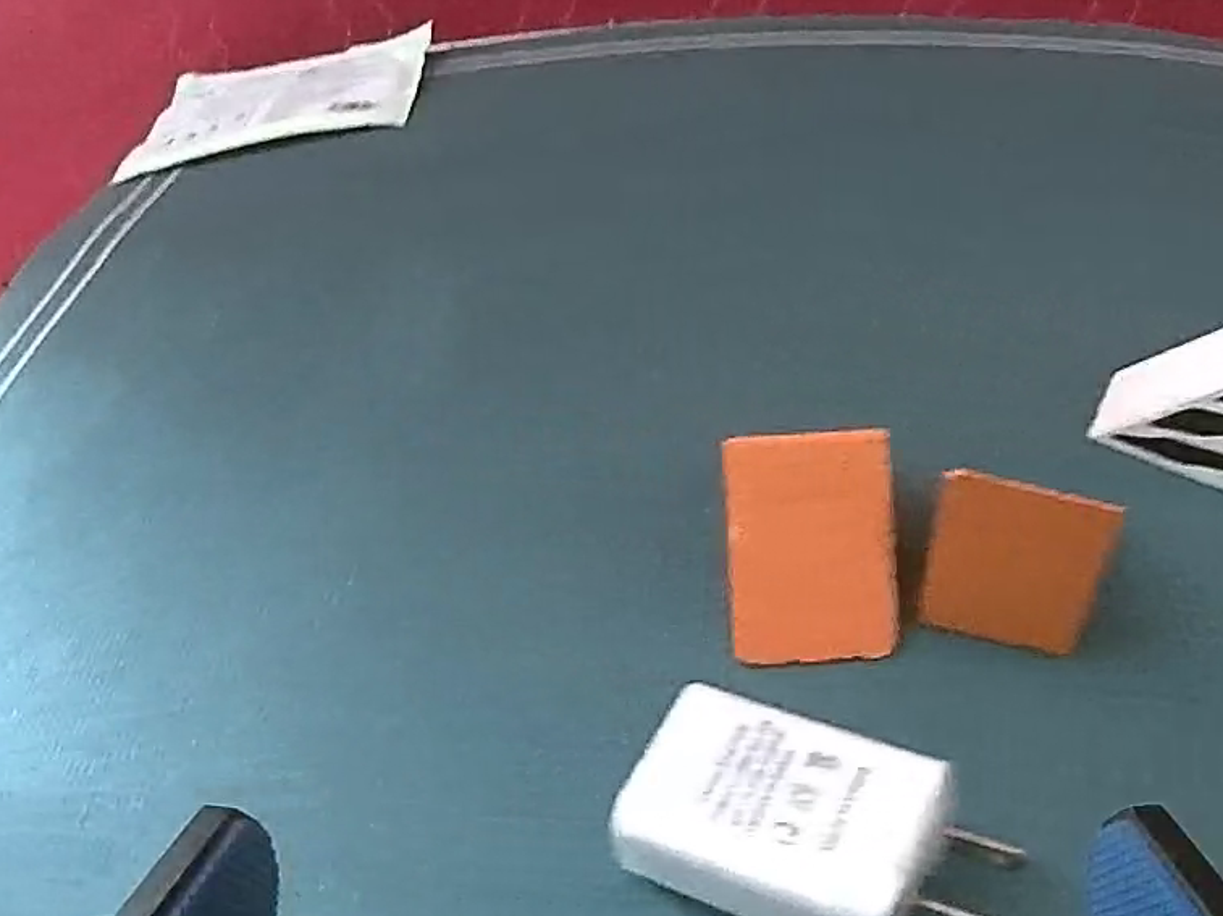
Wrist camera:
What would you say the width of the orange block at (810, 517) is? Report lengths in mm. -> It measures about 30 millimeters.
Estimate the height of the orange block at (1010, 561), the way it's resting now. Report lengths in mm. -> It stands 36 millimeters high.
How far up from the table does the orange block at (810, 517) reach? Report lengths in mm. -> I'd say 28 millimeters.
